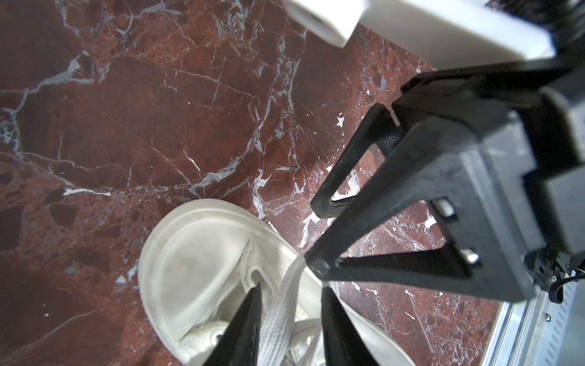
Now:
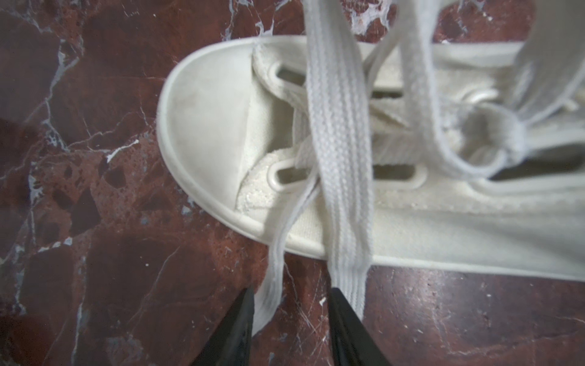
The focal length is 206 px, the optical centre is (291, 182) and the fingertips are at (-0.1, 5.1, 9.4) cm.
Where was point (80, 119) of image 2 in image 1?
[58, 136]
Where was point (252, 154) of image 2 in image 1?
[207, 313]
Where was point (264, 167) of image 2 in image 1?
[211, 329]
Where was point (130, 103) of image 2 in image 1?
[122, 157]
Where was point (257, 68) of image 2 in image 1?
[242, 261]
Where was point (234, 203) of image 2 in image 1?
[179, 338]
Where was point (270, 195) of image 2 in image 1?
[205, 344]
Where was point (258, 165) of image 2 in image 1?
[208, 325]
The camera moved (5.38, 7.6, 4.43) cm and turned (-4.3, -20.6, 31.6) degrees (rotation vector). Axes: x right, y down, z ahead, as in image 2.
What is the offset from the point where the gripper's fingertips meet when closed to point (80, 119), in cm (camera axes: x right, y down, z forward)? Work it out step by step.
In image 1: (58, 136)
Lens distortion: small
Without the rotation = (58, 136) rotated by (4.3, 20.6, -31.6) degrees = (184, 214)
Disparity in x = 184 - 80 = 104 px
Pixels from centre = 184 - 291 = -107 px
Depth = (focal length × move right - pixels from centre × move ahead) / disparity = (206 × 5.38 - (-107) × 4.43) / 104 = (1108.28 - (-474.01)) / 104 = 1582.29 / 104 = 15.2 cm
Right of the camera ≈ -15.6 cm
Down from the camera ≈ -4.3 cm
From the fingertips = (right, down, depth) - fingertips = (-15.6, -4.3, 15.2) - (-0.1, 5.1, 9.4) = (-15.5, -9.4, 5.8) cm
Between the fingers? no
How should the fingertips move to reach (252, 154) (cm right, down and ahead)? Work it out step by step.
In image 1: (207, 313)
Lens distortion: small, but non-square pixels can throw off triangulation
Depth by eye ≈ 8.4 cm
Right of the camera = (x - centre x) × depth / focal length = (252 - 291) × 8.4 / 206 = -1.6 cm
Down from the camera = (y - centre y) × depth / focal length = (154 - 182) × 8.4 / 206 = -1.1 cm
From the fingertips = (right, down, depth) - fingertips = (-1.6, -1.1, 8.4) - (-0.1, 5.1, 9.4) = (-1.5, -6.2, -1.0) cm
Between the fingers? no
